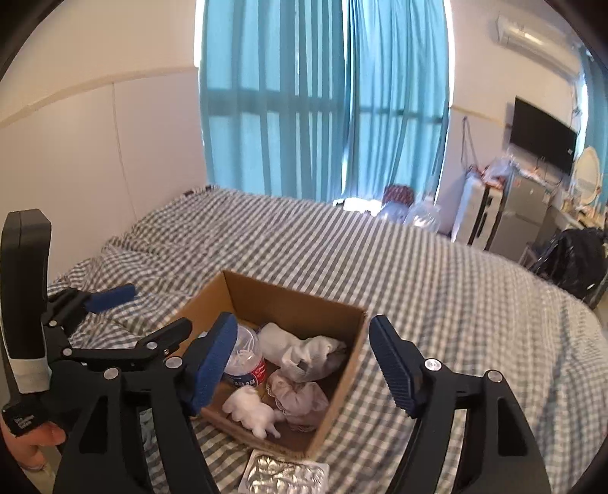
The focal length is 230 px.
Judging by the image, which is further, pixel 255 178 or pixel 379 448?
pixel 255 178

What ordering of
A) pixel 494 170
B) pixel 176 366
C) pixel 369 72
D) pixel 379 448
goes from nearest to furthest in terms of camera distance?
pixel 176 366 < pixel 379 448 < pixel 494 170 < pixel 369 72

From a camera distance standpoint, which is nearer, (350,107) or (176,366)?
(176,366)

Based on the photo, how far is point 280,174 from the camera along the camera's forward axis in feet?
4.200

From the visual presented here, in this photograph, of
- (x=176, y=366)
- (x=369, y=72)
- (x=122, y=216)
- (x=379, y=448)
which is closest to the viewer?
(x=176, y=366)

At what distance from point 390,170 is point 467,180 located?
766mm

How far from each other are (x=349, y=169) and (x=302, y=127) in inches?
36.51

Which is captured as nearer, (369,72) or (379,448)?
(379,448)

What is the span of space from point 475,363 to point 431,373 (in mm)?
291

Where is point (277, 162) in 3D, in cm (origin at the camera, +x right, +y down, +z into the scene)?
(-14.6, -51.1, 121.8)

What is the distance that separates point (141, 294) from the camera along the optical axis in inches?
15.83

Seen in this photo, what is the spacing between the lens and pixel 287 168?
132.3cm

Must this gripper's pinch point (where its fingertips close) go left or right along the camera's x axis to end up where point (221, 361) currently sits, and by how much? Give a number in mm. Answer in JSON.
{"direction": "left", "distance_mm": 40}

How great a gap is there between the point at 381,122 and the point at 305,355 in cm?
213.2

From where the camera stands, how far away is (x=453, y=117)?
137.8 centimetres

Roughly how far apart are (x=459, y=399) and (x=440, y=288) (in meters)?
0.387

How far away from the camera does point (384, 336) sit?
0.100m

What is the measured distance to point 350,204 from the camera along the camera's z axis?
2.277 metres

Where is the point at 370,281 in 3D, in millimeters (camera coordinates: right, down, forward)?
(126, 49, 430)

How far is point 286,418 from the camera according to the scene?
0.237 metres

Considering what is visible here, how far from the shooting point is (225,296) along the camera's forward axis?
1.124ft

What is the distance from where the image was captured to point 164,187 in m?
0.653

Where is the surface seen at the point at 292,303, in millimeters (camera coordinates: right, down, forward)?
(-15, 63, 301)

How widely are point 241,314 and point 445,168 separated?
2.015 meters

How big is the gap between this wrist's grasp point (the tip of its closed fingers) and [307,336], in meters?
0.213

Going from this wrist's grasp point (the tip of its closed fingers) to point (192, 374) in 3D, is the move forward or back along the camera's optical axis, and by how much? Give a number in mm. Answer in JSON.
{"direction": "back", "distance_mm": 55}

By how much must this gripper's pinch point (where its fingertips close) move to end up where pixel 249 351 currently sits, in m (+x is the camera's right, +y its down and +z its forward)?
(-0.062, 0.071, 0.112)
